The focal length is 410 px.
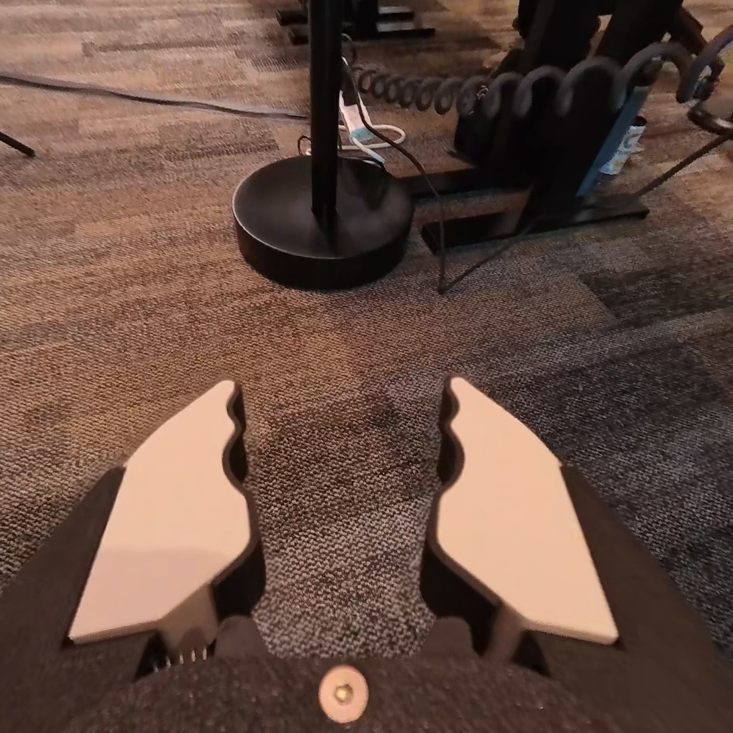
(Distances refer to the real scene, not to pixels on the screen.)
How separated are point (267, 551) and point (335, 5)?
770 mm

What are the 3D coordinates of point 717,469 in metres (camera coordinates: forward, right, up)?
(0.662, 0.547, -0.170)

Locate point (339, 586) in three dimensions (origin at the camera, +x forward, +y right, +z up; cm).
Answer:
(49.7, -3.8, -28.8)

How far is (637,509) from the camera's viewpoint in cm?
60.7

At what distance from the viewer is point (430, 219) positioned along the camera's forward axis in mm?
1011

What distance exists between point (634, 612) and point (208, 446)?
0.086 m

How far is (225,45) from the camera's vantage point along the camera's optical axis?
5.158 ft

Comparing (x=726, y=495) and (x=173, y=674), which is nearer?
(x=173, y=674)

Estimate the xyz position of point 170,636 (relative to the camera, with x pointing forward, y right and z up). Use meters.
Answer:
(0.055, -0.030, -0.041)

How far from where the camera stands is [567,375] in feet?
2.470

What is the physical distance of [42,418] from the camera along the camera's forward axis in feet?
1.965

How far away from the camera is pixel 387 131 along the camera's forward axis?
1.255 metres

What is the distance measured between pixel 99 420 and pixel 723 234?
55.33 inches

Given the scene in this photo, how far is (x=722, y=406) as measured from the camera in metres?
0.742

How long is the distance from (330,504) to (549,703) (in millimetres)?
548

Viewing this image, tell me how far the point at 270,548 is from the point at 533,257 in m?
0.812

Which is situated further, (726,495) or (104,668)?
(726,495)

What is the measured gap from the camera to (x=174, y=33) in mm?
1607

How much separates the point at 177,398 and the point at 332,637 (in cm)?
42.7

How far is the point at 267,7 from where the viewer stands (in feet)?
6.067
